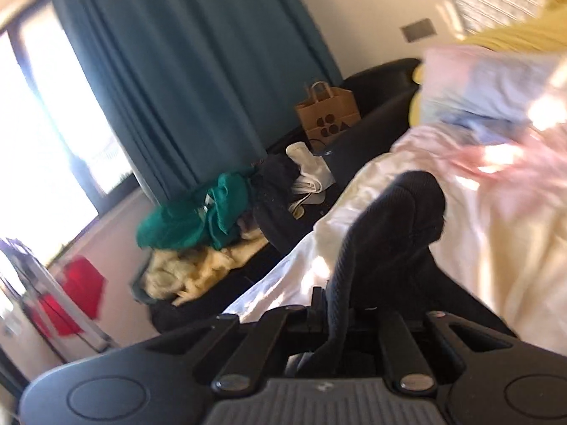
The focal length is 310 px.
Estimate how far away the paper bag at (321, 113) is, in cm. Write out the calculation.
Real span ≈ 30.9 cm
Edge pixels: (302, 128), (351, 91)
Apparent span = √((351 - 302)² + (128 - 91)²) = 61 px
Depth = focal length · real span / apparent span = 310 · 30.9 / 61 = 157.0 cm
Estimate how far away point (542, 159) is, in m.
0.422
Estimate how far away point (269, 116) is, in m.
1.583
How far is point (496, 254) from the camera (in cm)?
33.9
